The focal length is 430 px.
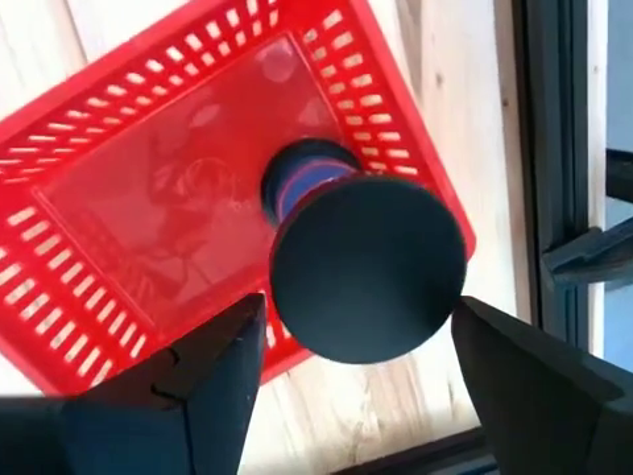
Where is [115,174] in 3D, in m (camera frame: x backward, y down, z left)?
(-0.177, -0.026, 0.083)

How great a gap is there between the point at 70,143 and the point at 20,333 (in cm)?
6.7

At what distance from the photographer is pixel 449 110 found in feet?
0.624

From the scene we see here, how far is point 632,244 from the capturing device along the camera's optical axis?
190 millimetres

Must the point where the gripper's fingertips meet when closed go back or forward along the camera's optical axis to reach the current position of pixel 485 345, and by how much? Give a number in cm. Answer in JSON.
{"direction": "back", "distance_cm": 2.1}

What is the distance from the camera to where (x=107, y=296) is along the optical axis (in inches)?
7.39

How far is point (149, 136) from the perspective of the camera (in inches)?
6.86

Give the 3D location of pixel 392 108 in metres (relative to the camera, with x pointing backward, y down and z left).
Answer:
(-0.138, -0.041, -0.024)

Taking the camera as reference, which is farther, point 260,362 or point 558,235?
point 558,235

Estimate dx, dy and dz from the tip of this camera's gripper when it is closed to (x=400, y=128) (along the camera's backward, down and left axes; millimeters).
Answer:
(-32, -55, -16)

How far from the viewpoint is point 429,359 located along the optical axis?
0.234m

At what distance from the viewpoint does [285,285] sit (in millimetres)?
95

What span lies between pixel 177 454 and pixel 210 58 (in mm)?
139

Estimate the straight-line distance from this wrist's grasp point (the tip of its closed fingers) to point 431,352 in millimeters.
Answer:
141

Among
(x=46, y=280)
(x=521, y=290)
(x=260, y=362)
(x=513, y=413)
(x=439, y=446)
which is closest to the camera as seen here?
(x=513, y=413)

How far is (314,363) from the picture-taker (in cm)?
22.3

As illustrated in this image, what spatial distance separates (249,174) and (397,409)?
156mm

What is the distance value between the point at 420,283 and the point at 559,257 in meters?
0.137

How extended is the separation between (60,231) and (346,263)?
142 mm

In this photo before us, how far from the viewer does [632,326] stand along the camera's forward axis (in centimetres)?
102.3

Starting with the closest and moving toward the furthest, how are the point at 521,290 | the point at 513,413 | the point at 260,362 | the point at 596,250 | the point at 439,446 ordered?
the point at 513,413
the point at 260,362
the point at 596,250
the point at 521,290
the point at 439,446

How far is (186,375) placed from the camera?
0.213 feet

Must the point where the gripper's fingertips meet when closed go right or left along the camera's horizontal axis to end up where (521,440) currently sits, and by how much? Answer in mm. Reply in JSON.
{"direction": "right", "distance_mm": 25}

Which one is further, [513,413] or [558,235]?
[558,235]

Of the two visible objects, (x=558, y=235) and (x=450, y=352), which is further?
(x=450, y=352)

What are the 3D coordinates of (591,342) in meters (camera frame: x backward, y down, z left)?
(-0.227, 0.056, -0.147)

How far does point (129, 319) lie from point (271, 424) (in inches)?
3.74
